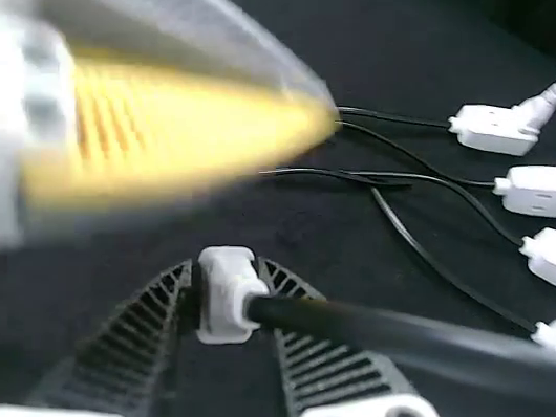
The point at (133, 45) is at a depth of 9.6 cm.
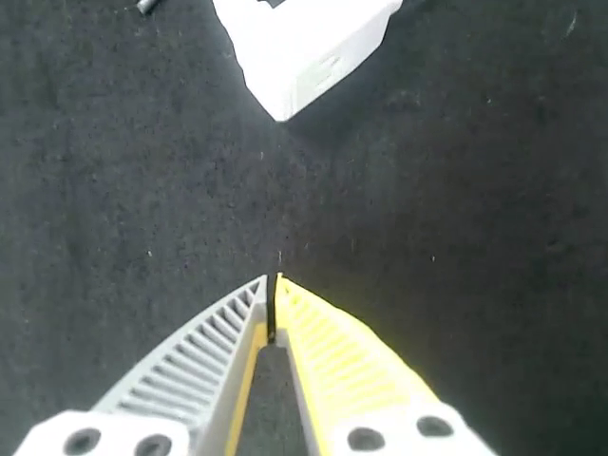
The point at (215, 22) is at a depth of 15.8 cm.
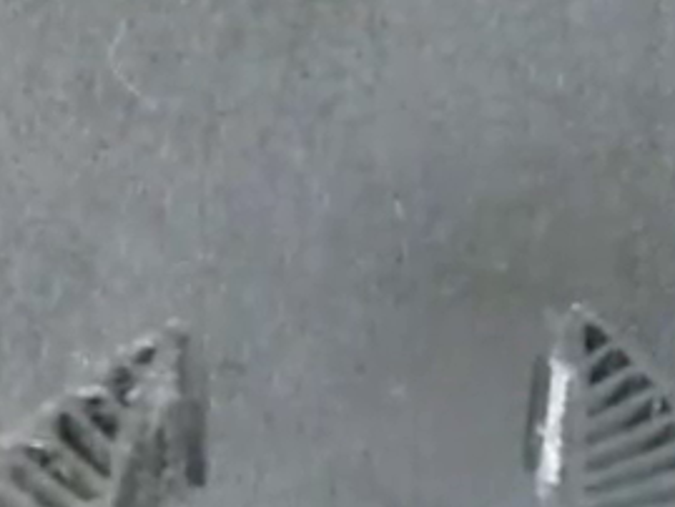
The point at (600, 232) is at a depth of 17.6 cm.
